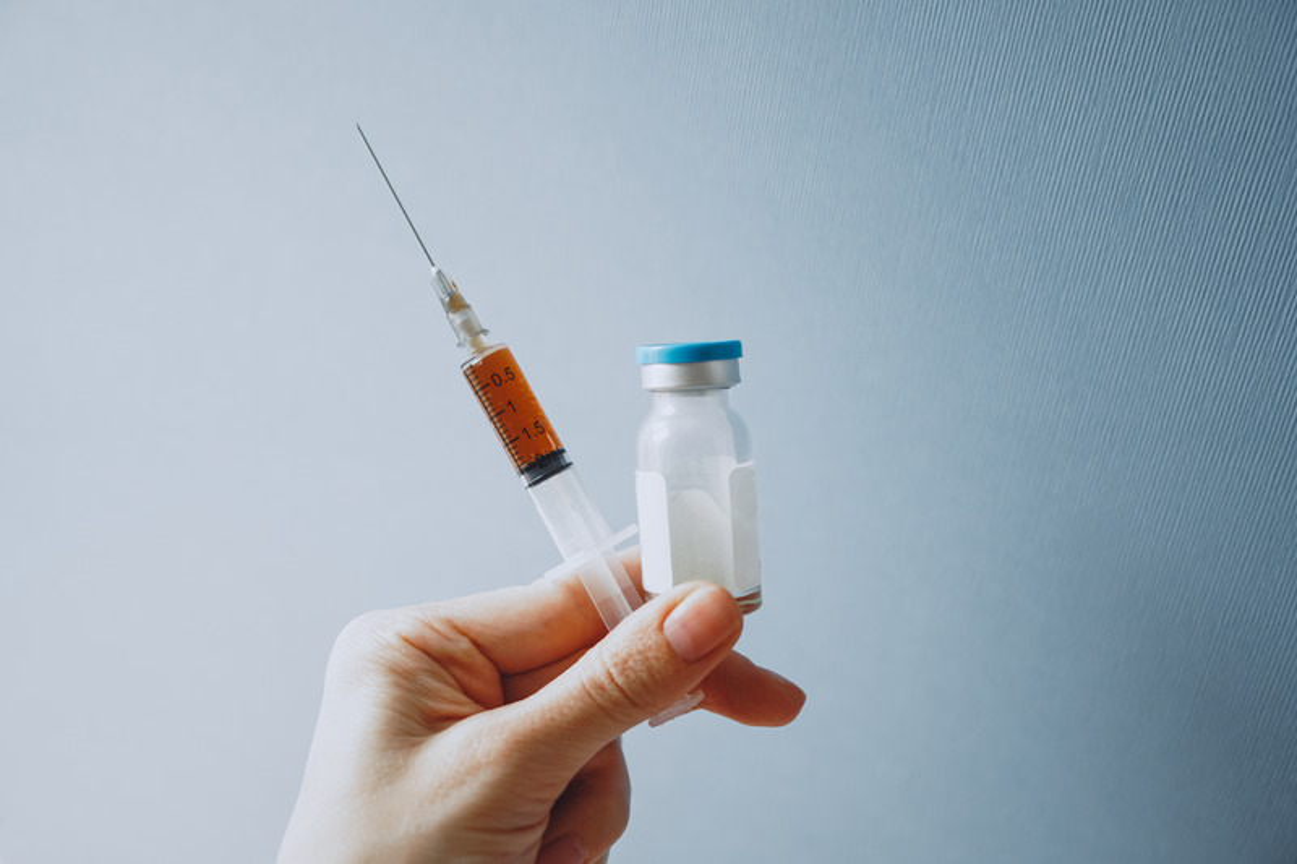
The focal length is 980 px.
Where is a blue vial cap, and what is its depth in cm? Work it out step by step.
Pixel: (688, 352)
Edge pixels: (636, 355), (741, 349)
Apparent span = √((741 − 636)² + (355 − 349)²) = 105 px
Actual span ≈ 1.9 cm
Distance = focal length × actual span / apparent span = 980 × 1.9 / 105 = 17.7 cm
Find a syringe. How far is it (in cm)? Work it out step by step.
Pixel: (535, 449)
Edge pixels: (360, 128), (681, 712)
Apparent span = √((681 − 360)² + (712 − 128)²) = 666 px
Actual span ≈ 13.4 cm
Distance = focal length × actual span / apparent span = 980 × 13.4 / 666 = 19.7 cm
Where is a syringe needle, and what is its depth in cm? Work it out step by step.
Pixel: (394, 195)
Edge pixels: (357, 124), (435, 268)
Apparent span = √((435 − 357)² + (268 − 124)²) = 164 px
Actual span ≈ 3.3 cm
Distance = focal length × actual span / apparent span = 980 × 3.3 / 164 = 19.7 cm
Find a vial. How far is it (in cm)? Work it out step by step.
Pixel: (694, 474)
Edge pixels: (684, 344), (746, 613)
Apparent span = √((746 − 684)² + (613 − 344)²) = 276 px
Actual span ≈ 5.1 cm
Distance = focal length × actual span / apparent span = 980 × 5.1 / 276 = 18.1 cm
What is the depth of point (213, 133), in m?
0.269
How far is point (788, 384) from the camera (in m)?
0.248
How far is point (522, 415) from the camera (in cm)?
19.7
